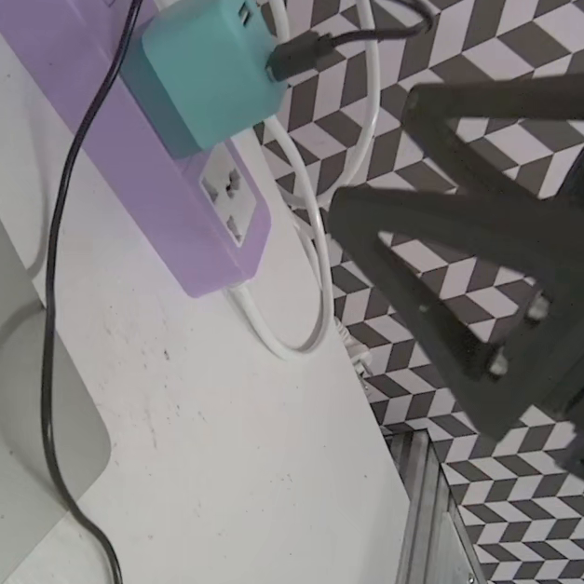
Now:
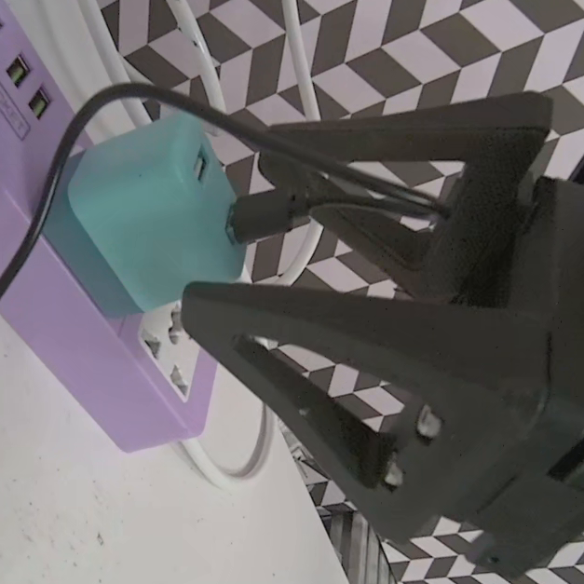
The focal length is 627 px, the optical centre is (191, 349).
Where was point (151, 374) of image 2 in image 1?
[210, 217]
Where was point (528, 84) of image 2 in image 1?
out of view
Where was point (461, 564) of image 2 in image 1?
[522, 487]
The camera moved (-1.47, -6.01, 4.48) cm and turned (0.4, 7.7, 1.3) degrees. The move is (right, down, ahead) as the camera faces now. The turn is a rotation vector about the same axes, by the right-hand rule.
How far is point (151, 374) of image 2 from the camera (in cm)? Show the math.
Same point in image 1: (210, 217)
Lens distortion: small, but non-square pixels can throw off triangulation
Estimated depth ≈ 21.8 cm
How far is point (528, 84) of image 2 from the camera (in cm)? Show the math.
Same point in image 1: out of view, so can't triangulate
Estimated depth ≈ 33.1 cm
